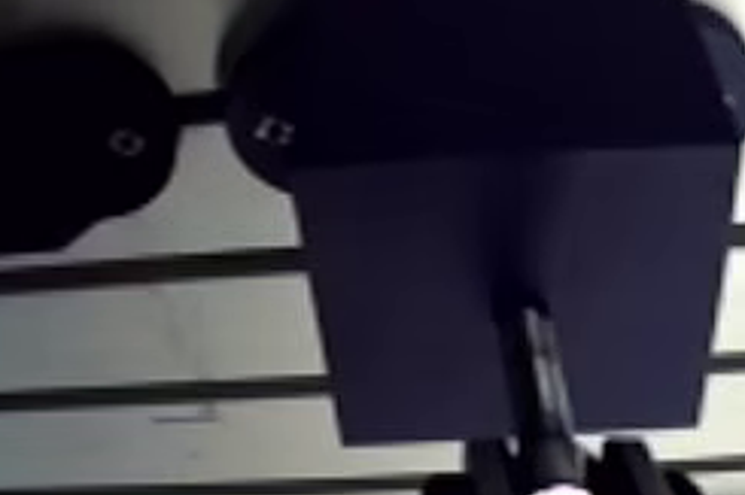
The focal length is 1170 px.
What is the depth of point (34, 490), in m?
0.383
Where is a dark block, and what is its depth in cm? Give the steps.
Position in the image: (488, 113)
Edges: (297, 201), (734, 178)
Span in pixels = √((734 − 297)² + (201 − 178)²) = 438 px
Physical span ≈ 7.3 cm
Depth = focal length × physical span / span in pixels = 1170 × 7.3 / 438 = 19.5 cm
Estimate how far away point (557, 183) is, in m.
0.187
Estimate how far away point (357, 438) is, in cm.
23.7
